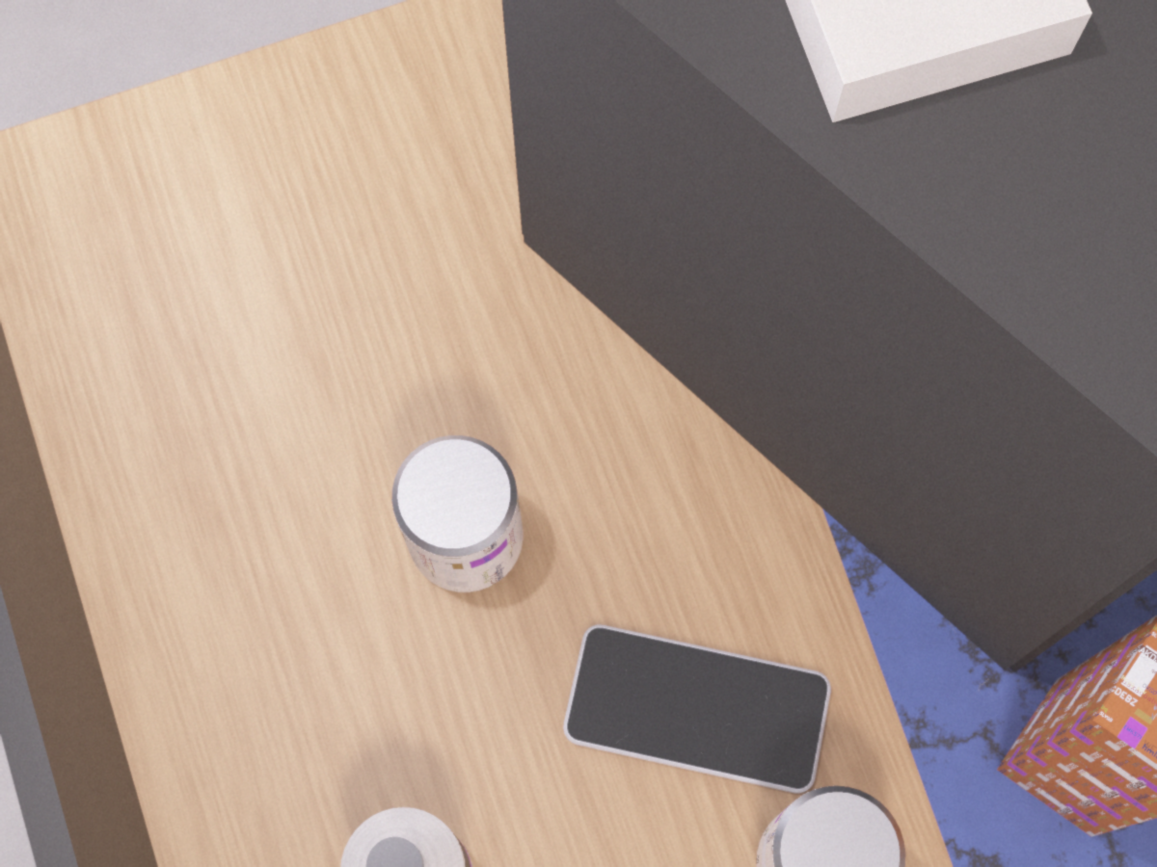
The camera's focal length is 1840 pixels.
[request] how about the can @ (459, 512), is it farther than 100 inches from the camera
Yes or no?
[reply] no
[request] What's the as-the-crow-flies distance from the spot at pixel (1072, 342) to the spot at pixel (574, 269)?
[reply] approximately 18.6 inches
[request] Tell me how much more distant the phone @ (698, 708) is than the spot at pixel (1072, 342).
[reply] approximately 14.1 inches
